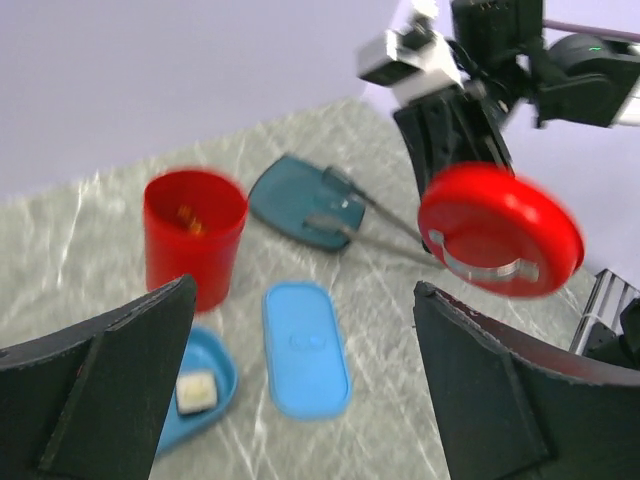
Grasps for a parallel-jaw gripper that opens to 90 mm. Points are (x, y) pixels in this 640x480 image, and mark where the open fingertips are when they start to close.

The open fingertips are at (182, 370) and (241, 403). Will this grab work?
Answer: Yes

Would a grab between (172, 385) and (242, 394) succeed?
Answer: Yes

